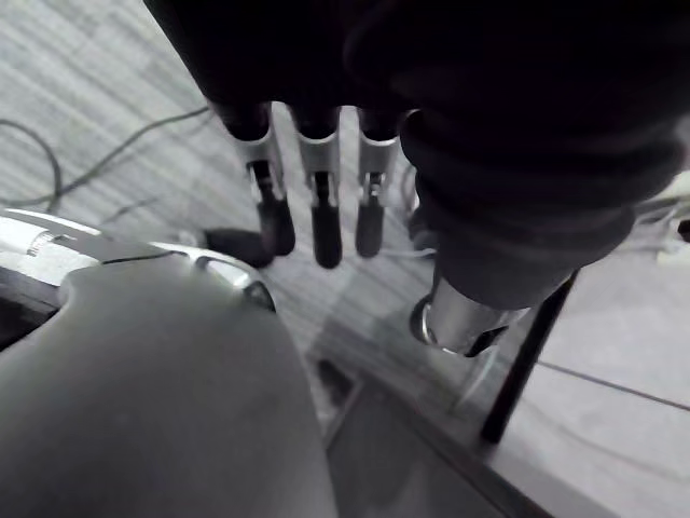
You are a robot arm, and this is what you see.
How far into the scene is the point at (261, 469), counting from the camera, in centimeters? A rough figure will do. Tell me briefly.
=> Roughly 10 cm from the viewpoint.
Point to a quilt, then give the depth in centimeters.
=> I can't tell, because I don't see any quilt.
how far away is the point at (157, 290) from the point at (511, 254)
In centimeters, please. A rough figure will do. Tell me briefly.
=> Around 15 cm.
